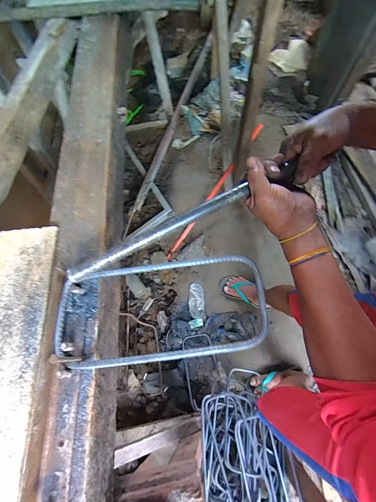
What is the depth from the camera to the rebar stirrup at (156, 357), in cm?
33.2
